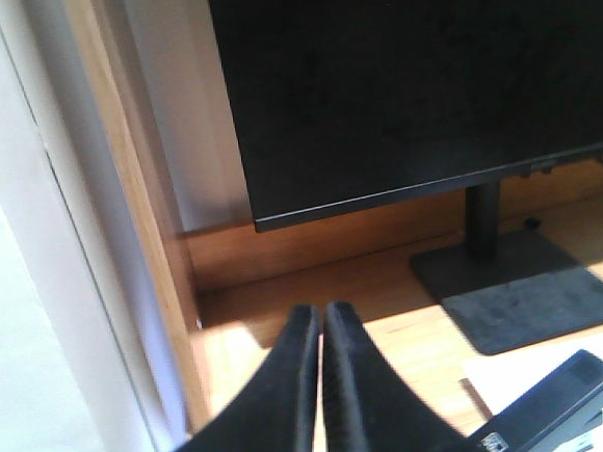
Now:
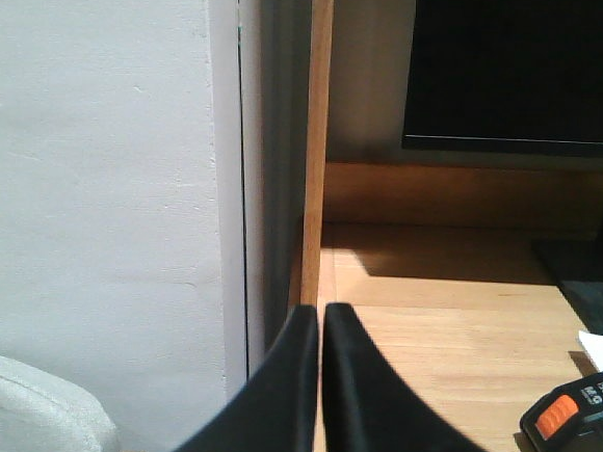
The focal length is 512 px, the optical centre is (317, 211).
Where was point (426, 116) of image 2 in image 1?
[271, 197]
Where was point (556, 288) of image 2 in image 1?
[439, 307]
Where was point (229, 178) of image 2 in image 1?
[76, 315]
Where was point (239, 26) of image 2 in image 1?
[45, 148]
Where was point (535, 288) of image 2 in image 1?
[420, 313]
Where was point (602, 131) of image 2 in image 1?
[438, 170]
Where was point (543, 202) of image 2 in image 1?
[411, 217]
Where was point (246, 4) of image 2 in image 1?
[46, 120]
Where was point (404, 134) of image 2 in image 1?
[254, 218]
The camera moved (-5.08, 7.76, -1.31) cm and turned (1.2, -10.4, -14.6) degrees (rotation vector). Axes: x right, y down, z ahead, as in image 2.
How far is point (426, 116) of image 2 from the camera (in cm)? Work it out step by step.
Match in image 1: (271, 197)
Lens distortion: small
Corrected for the turn = (271, 197) rotated by (-1.2, 10.4, 14.6) degrees = (367, 208)
Disparity in y = 208 - 116 = 92 px
Pixels from centre = 208 - 211 = -3 px
Depth = (focal length * move down - pixels from centre * move ahead) / disparity = (512 * 7.76 - (-3) * (-1.31)) / 92 = (3973.12 - 3.93) / 92 = 3969.19 / 92 = 43.1 cm
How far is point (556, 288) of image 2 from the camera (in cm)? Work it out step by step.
Match in image 1: (439, 307)
Lens distortion: small
Corrected for the turn = (439, 307) rotated by (-1.2, 10.4, 14.6) degrees = (510, 366)
Disparity in y = 366 - 288 = 78 px
Pixels from centre = 366 - 211 = 155 px
Depth = (focal length * move down - pixels from centre * move ahead) / disparity = (512 * 7.76 - 155 * (-1.31)) / 78 = (3973.12 - (-203.05)) / 78 = 4176.17 / 78 = 53.5 cm
